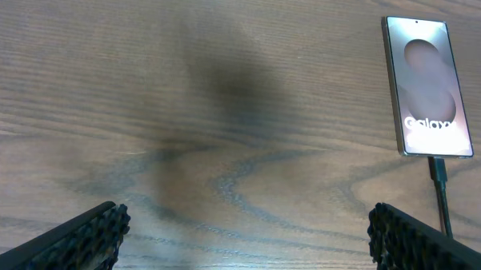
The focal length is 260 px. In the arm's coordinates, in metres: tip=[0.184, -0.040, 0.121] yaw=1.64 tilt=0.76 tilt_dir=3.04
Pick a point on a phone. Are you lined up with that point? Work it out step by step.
Phone: at (430, 119)
Where the gripper would land, going straight down: (222, 210)
Error right in the image ≈ 0.215 m
Error up in the image ≈ 0.092 m
Image right, in the arm's axes = (cos(yaw), sin(yaw)) = (cos(1.64), sin(1.64)) = (-0.069, 0.998)
Image up, in the arm's axes = (-sin(yaw), cos(yaw)) = (-0.998, -0.069)
Move = error right × image right + error up × image up = 0.215 × (-0.069, 0.998) + 0.092 × (-0.998, -0.069) = (-0.107, 0.208) m
Target = tip + move = (0.184, -0.040) + (-0.107, 0.208) = (0.077, 0.168) m
Length of the move = √((-0.107)² + 0.208²) = 0.234 m
Lined up (within 0.02 m)? 0.234 ≥ 0.02, so no
